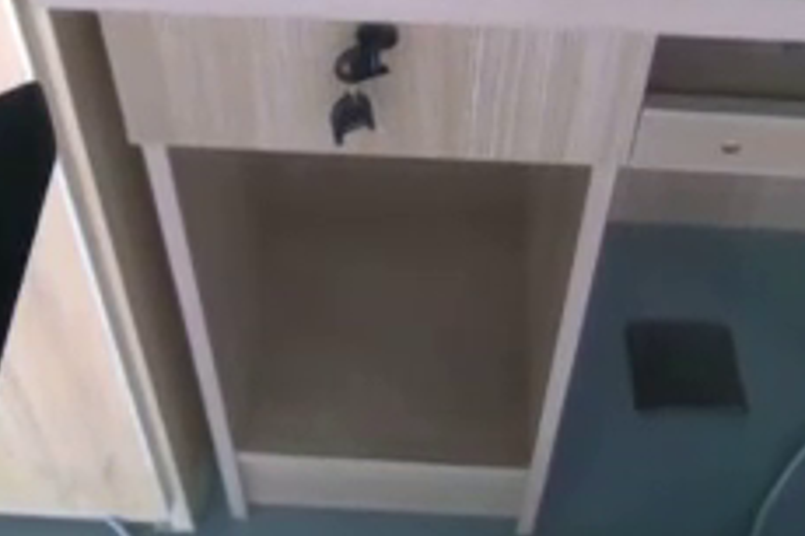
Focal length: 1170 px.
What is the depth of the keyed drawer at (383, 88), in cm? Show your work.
Real size ≈ 27.3 cm
Edges: (118, 77), (639, 100)
Size in pixels = √((639 − 118)² + (100 − 77)²) = 522 px
Distance from the camera = focal length × real size / size in pixels = 1170 × 27.3 / 522 = 61.2 cm
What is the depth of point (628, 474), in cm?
106.5
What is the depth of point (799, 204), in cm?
120.2
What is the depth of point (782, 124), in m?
0.614
